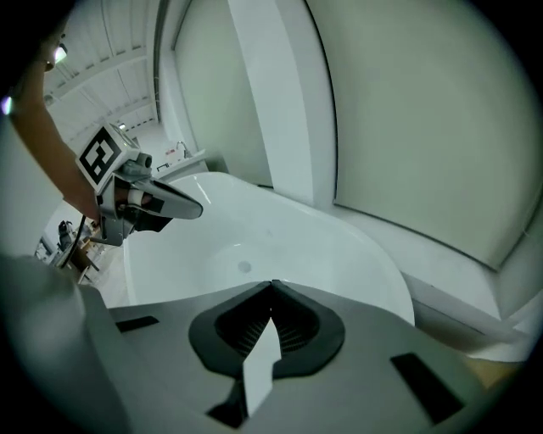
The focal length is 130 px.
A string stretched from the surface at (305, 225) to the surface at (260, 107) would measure 0.454m.
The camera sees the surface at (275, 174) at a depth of 0.512m.
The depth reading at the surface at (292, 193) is 0.500m.
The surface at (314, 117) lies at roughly 0.310m from the camera.
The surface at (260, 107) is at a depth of 0.370m.
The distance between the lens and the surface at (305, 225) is 0.451m.
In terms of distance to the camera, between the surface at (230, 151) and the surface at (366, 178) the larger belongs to the surface at (230, 151).
